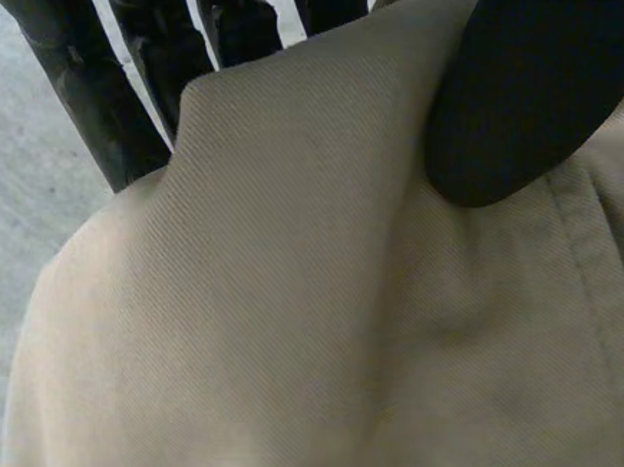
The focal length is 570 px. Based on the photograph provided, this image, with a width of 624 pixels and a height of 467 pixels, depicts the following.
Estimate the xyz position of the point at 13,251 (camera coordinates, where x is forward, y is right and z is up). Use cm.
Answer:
(45.0, -24.1, -1.4)

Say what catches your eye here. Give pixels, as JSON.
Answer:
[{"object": "shorts", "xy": [320, 374]}]

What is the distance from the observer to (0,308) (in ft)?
1.432

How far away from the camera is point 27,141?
0.474 m

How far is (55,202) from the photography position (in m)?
0.473

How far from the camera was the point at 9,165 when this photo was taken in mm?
463

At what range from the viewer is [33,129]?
47.9 centimetres

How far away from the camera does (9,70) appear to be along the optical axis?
18.95 inches

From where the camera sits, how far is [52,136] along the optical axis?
484 mm

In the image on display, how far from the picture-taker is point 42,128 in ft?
1.581

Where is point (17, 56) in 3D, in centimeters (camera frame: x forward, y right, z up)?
(48.7, -25.9, 15.6)
